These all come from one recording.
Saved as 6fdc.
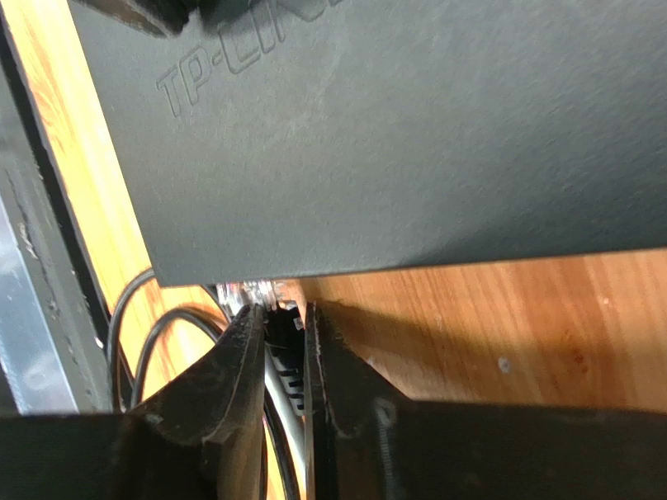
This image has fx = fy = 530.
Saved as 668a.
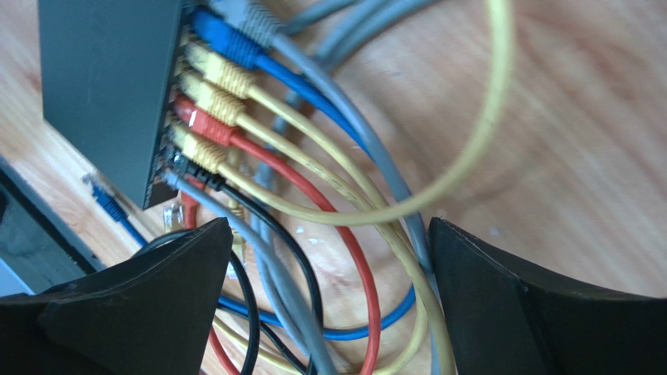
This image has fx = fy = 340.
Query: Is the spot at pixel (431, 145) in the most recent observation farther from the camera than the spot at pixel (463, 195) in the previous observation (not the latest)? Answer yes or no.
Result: yes
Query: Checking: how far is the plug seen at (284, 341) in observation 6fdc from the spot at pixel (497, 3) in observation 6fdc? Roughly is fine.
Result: about 11 centimetres
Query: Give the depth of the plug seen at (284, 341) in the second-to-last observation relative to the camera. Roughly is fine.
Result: about 15 centimetres
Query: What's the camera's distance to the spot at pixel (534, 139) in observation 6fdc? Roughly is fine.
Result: about 7 centimetres
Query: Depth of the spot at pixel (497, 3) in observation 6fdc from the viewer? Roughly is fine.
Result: about 7 centimetres
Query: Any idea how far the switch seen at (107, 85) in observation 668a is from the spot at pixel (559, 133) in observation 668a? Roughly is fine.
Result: about 22 centimetres
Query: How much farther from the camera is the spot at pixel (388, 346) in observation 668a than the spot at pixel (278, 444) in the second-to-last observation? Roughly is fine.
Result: 3 centimetres
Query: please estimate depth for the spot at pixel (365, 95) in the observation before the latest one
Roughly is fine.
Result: about 9 centimetres
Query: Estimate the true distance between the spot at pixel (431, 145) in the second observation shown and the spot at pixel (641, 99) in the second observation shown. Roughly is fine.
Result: about 7 centimetres
